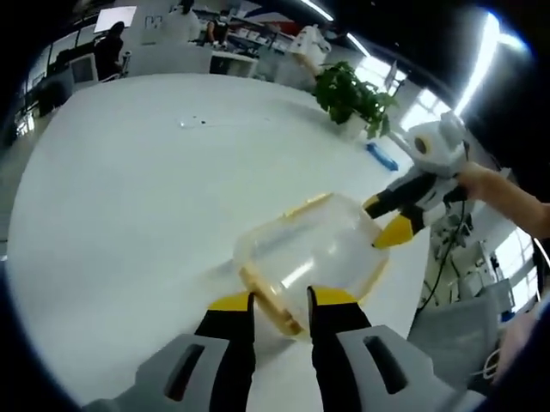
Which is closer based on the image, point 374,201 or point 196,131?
point 374,201

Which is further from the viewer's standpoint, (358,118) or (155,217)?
(358,118)

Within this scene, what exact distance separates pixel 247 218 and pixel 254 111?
0.411 m

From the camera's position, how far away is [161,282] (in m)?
0.143

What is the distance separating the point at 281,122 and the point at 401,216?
0.459m

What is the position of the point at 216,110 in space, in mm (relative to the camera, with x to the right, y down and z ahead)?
(-171, -261, 422)

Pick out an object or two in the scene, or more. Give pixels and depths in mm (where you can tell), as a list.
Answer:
- white table (129, 197): 179 mm
- yellow latch (268, 299): 109 mm
- clear container (309, 254)

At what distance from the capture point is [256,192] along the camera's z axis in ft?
0.910

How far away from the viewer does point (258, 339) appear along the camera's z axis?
14.5 cm

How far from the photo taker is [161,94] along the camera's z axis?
391 millimetres

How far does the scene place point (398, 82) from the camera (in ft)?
4.756

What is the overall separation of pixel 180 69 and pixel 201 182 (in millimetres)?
844

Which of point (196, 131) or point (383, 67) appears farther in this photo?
point (383, 67)

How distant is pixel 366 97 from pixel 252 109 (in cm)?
42.5

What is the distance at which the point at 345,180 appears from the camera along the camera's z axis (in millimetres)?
424

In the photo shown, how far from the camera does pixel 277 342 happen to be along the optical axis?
14.9 centimetres

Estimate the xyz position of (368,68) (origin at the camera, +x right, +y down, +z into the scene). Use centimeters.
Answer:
(255.6, -403.8, 368.2)

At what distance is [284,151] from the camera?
0.395 m
